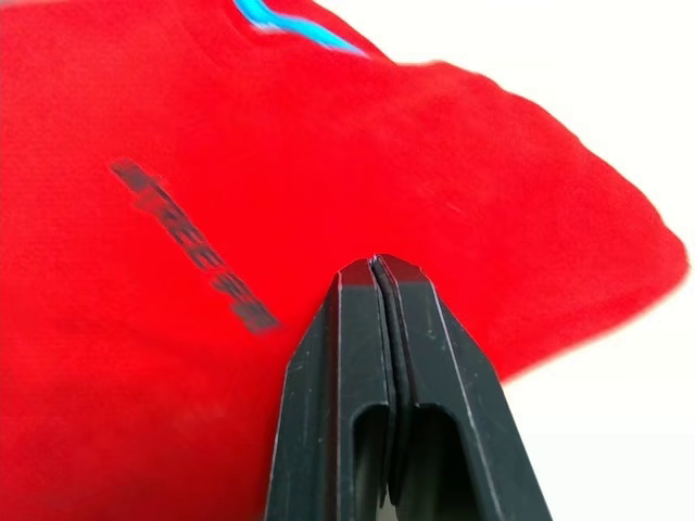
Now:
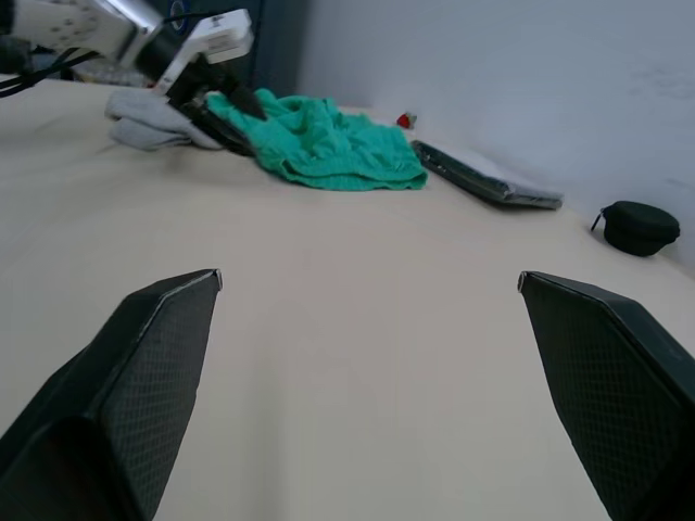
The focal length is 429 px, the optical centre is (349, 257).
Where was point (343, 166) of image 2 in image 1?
out of view
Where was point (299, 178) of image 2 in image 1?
out of view
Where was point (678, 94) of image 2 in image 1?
out of view
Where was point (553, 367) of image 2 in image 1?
on the gripper
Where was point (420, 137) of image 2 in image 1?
out of view
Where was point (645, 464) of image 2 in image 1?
on the gripper
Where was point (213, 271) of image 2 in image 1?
on the gripper
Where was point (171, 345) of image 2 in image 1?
on the gripper
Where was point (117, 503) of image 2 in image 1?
on the gripper
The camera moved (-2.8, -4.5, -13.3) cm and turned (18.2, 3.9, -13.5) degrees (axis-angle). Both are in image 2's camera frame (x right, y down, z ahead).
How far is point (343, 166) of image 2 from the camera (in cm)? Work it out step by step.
Same point in image 1: out of view, so can't triangulate
Depth by eye ≈ 54.5 cm
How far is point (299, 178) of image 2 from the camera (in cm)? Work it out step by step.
Same point in image 1: out of view, so can't triangulate
Depth by eye ≈ 51.2 cm
